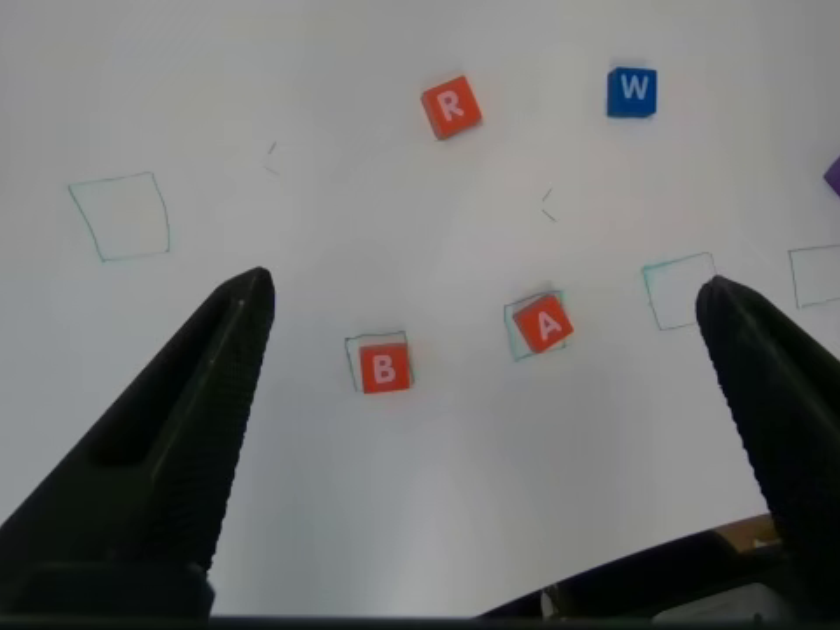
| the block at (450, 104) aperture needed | 3 centimeters |
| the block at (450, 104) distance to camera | 36 centimeters |
